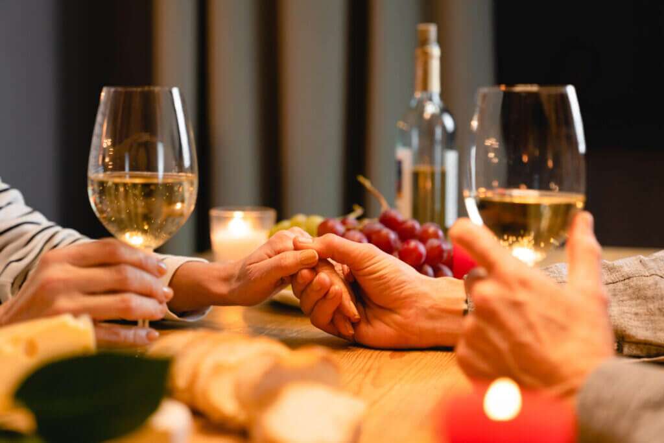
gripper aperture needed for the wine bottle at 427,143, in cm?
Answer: That'd be about 7 centimetres.
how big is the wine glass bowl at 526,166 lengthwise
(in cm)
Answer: I make the wine glass bowl at 526,166 about 12 centimetres.
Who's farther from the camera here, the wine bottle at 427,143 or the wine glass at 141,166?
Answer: I'd go with the wine bottle.
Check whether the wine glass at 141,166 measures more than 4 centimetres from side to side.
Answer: yes
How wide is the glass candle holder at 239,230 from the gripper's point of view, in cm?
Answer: 6 centimetres wide.
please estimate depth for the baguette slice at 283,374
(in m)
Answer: Roughly 0.71 metres.
